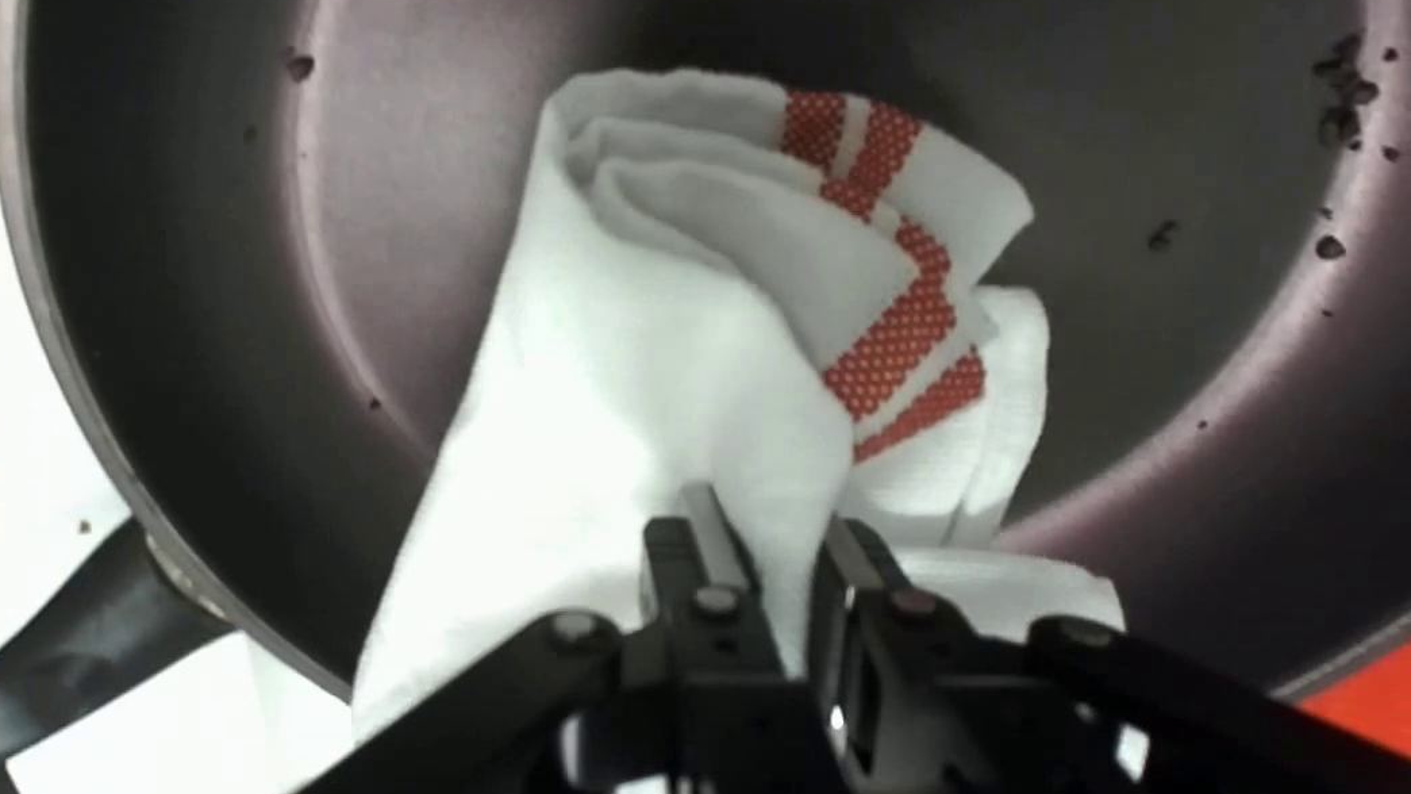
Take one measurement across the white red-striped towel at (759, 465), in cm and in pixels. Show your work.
True span ≈ 9.0 cm
Edges: (474, 371), (986, 540)
Span in the image = √((986 − 474)² + (540 − 371)²) = 539 px
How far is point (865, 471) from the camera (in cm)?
16.1
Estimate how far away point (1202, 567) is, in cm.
25.5
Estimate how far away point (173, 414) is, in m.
0.225
